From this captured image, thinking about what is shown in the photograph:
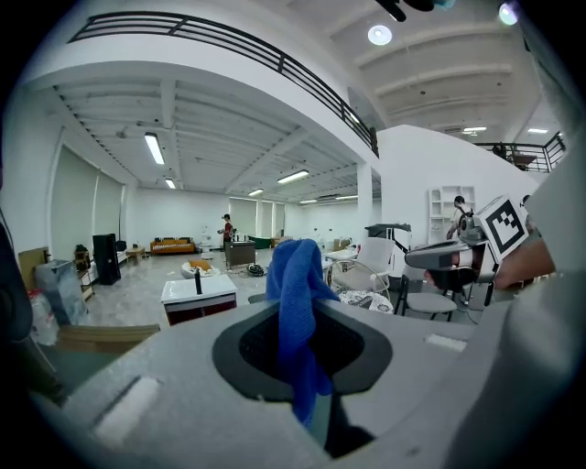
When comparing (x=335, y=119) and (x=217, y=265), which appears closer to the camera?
(x=335, y=119)

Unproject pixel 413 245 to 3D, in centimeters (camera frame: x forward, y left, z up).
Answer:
(257.8, -265.8, -32.1)

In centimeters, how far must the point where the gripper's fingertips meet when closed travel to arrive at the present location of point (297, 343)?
4.6

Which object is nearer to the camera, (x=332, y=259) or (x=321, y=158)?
(x=332, y=259)

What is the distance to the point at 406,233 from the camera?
187.3 cm

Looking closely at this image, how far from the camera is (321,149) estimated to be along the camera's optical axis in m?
2.673

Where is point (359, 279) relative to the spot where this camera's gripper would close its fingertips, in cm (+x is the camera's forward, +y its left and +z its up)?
(132.8, -70.9, -48.9)

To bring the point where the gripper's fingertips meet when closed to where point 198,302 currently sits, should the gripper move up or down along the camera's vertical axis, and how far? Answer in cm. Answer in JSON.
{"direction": "down", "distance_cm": 51.0}

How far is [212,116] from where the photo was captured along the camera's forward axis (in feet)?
5.036

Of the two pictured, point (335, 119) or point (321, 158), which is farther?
point (321, 158)

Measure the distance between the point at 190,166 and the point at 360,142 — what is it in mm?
4302

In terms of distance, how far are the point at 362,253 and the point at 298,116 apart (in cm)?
192.6

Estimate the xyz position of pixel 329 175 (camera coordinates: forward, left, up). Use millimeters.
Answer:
(3933, -1002, 1695)

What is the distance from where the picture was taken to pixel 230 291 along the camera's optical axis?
1062mm

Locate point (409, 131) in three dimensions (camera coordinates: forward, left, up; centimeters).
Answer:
(247.4, -292.2, 257.9)

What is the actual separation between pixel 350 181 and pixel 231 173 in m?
4.011

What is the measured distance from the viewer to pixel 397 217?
2.889 metres

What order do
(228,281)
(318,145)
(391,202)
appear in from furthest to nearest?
(391,202) > (318,145) > (228,281)

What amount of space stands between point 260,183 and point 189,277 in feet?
13.260

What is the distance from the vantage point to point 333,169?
12.253 ft

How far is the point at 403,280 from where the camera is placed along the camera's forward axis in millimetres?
1045

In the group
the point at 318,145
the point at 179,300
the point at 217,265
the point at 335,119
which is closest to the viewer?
the point at 179,300

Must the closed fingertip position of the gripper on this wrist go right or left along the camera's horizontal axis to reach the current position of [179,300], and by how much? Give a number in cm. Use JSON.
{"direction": "left", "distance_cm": 88.4}

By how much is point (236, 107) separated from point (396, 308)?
3113 millimetres

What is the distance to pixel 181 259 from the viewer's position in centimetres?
401.0

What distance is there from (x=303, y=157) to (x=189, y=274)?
3.567m

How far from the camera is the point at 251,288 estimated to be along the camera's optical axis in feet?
8.901
